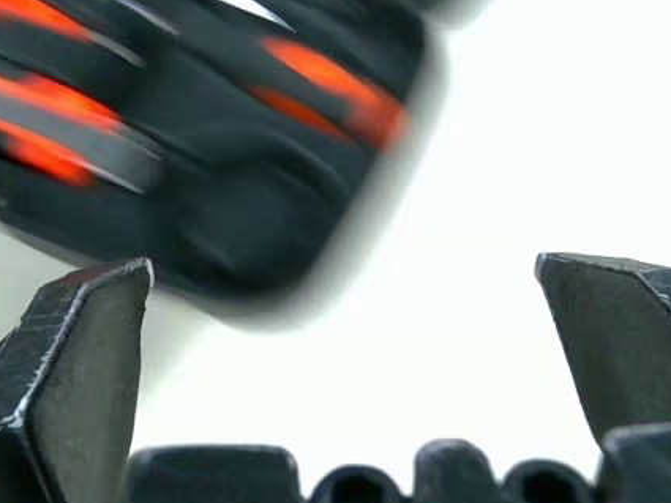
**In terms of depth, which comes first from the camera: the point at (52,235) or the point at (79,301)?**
The point at (79,301).

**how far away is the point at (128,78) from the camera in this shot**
20.4 centimetres.

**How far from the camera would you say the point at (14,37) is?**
20.5 centimetres.

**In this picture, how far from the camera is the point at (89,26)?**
21.1 centimetres.

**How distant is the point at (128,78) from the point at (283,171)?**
6.2 centimetres.

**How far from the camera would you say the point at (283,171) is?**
19.8 centimetres.

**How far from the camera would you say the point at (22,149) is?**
18.9 centimetres.

